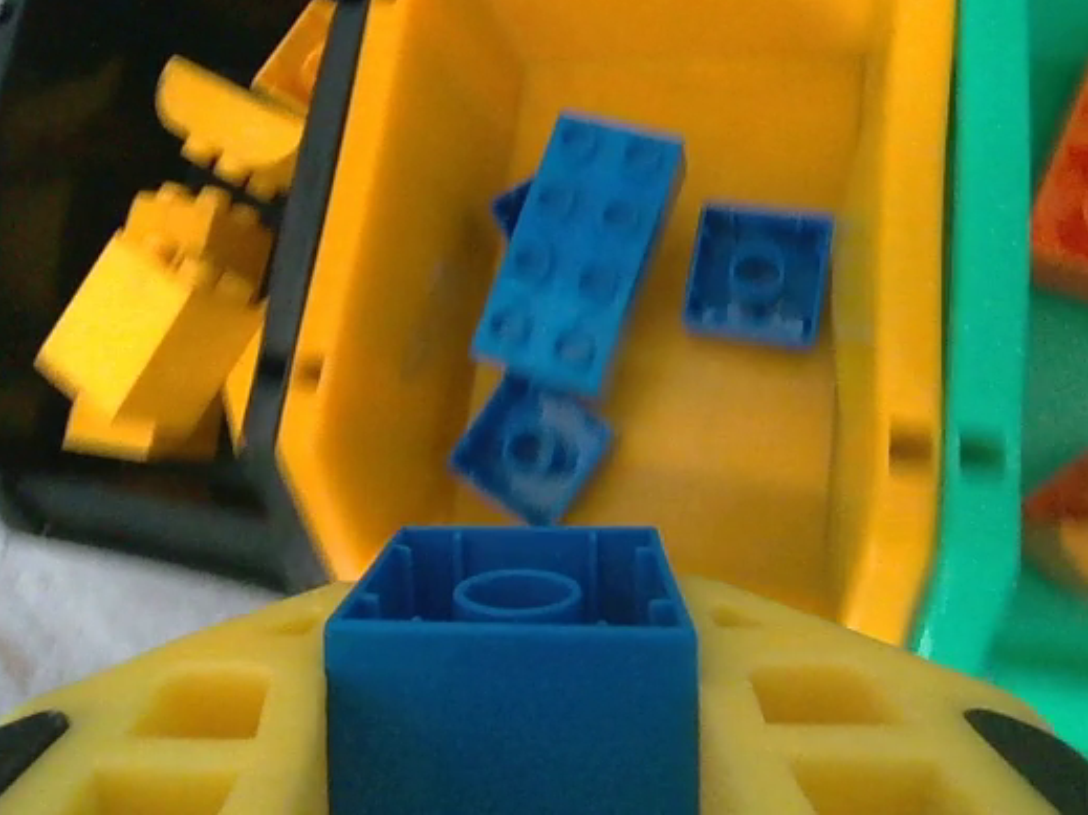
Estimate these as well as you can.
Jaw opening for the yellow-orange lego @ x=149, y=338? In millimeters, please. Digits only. 43
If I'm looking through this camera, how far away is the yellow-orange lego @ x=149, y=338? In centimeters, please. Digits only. 20.2
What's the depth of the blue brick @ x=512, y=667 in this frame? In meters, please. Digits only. 0.064
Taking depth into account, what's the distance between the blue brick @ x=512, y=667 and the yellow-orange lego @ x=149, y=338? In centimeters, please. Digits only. 16.5
